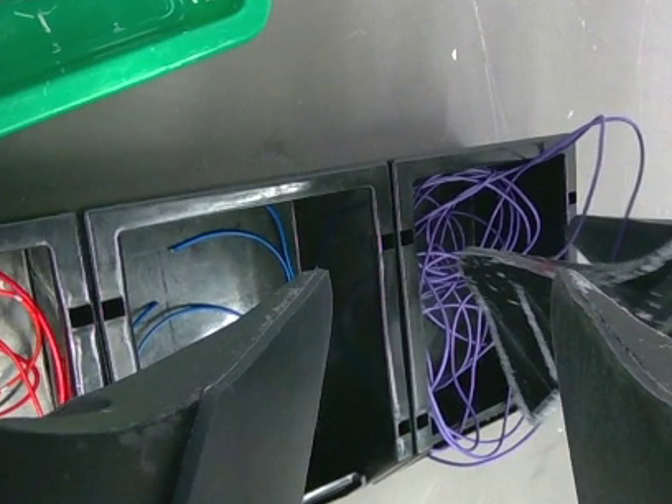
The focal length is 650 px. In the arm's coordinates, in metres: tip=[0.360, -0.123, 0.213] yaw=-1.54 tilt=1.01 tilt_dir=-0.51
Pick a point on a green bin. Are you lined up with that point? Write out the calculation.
Green bin: pixel (5, 50)
Where the gripper would land if lowered vertically: (182, 226)
Error right in the image ≈ -0.069 m
Error up in the image ≈ 0.074 m
Image right, in the arm's axes = (cos(yaw), sin(yaw)) = (cos(-1.54), sin(-1.54)) = (0.031, -1.000)
Image up, in the arm's axes = (-sin(yaw), cos(yaw)) = (1.000, 0.031)
Move = error right * image right + error up * image up = -0.069 * (0.031, -1.000) + 0.074 * (1.000, 0.031) = (0.072, 0.071) m
New position = tip + move = (0.360, -0.123) + (0.072, 0.071) = (0.432, -0.052) m
Distance to move = sqrt(0.072^2 + 0.071^2) = 0.101 m
Lined up (within 0.02 m)? 0.101 >= 0.02, so no
